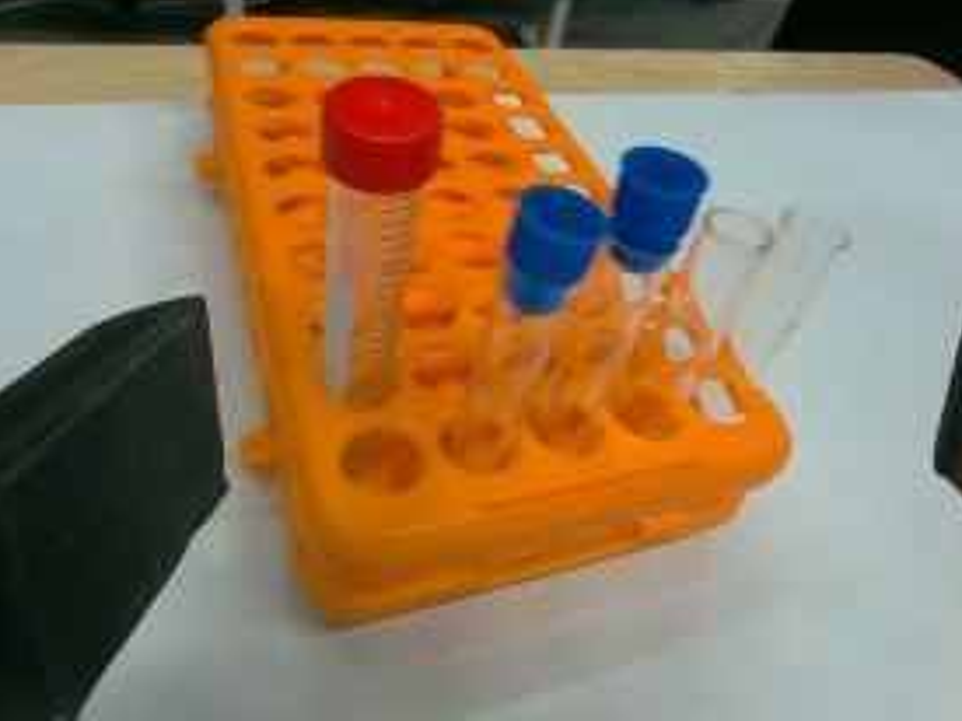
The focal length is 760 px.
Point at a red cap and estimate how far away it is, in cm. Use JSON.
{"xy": [379, 113], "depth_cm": 12.7}
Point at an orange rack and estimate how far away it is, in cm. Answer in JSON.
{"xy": [418, 533], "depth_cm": 15.7}
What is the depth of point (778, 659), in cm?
20.1
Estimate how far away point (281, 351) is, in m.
0.184
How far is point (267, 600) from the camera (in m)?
0.186
